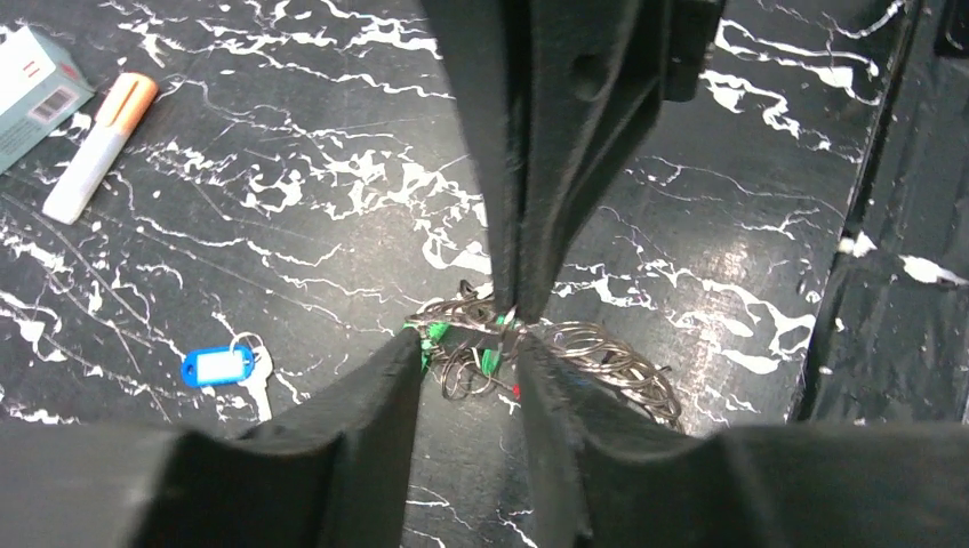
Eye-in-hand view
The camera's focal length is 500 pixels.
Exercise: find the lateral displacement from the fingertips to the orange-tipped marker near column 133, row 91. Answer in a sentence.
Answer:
That's 9.6 inches to the left.
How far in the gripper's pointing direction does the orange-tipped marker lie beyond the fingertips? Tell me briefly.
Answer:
9.6 inches along the approach axis.
